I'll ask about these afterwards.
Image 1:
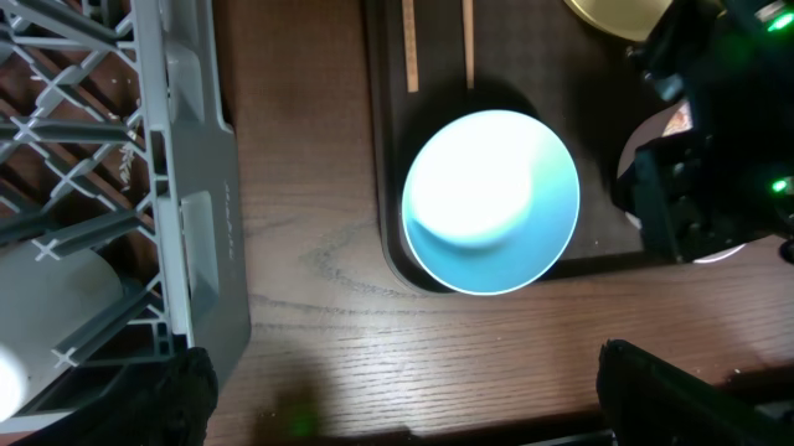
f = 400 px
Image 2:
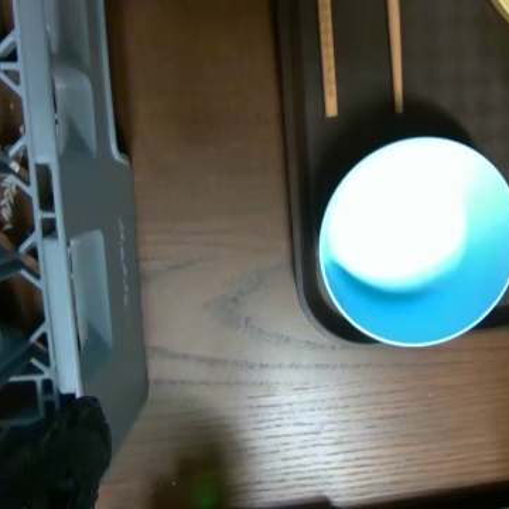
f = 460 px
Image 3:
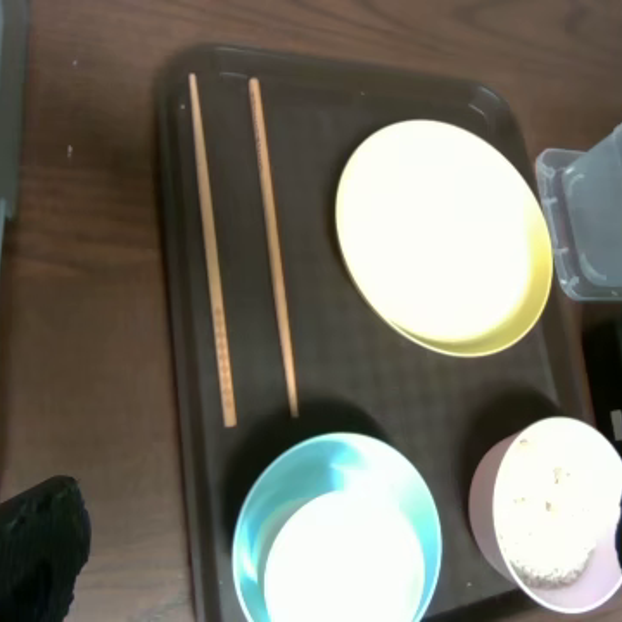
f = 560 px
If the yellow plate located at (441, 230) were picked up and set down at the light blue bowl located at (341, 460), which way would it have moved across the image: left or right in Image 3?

left

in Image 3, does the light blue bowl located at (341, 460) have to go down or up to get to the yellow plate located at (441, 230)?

up

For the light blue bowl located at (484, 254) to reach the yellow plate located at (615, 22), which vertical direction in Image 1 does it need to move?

up

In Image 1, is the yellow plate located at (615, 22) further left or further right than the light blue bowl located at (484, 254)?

right

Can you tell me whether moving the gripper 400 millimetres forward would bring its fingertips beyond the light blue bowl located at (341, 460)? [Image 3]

yes

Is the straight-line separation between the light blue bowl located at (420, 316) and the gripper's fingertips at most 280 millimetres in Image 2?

yes

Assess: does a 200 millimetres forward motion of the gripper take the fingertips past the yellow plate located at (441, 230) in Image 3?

no

